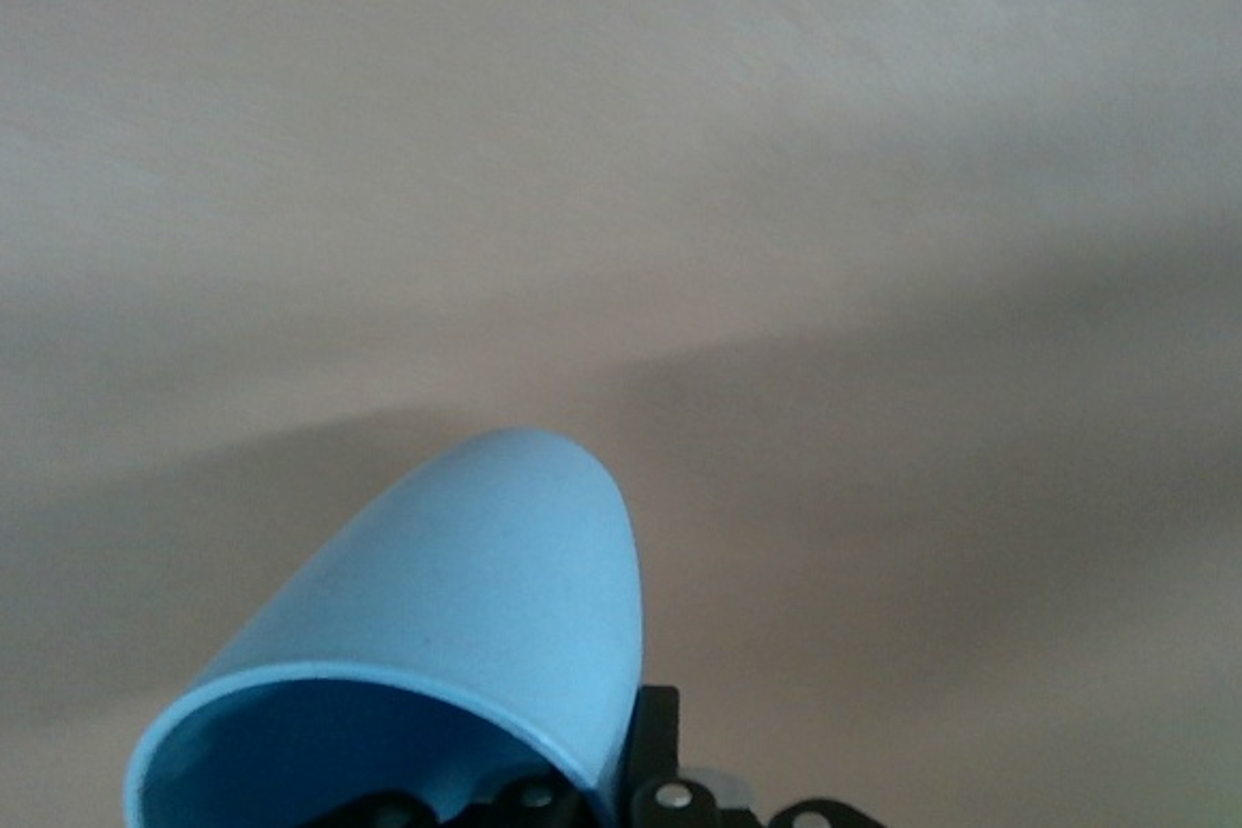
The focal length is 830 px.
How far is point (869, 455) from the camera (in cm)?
32.4
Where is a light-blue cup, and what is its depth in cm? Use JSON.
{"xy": [449, 653], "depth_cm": 11.0}
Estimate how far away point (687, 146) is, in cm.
27.4
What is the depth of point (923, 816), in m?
0.391
